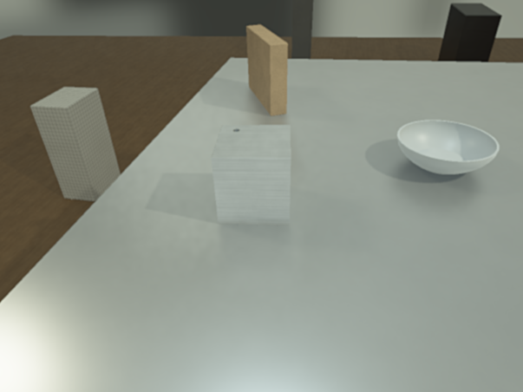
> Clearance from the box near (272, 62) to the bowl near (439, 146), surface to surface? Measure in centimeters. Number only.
19
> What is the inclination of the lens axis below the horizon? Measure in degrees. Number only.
35
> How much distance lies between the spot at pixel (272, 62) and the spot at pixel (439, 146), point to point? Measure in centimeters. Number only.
26
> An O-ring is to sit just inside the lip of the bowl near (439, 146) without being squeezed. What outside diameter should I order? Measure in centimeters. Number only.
10
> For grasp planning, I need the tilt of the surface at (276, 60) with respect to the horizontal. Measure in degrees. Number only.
90
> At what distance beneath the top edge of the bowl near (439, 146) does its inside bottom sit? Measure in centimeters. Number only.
3
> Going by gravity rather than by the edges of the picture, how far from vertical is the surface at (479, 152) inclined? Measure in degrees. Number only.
44
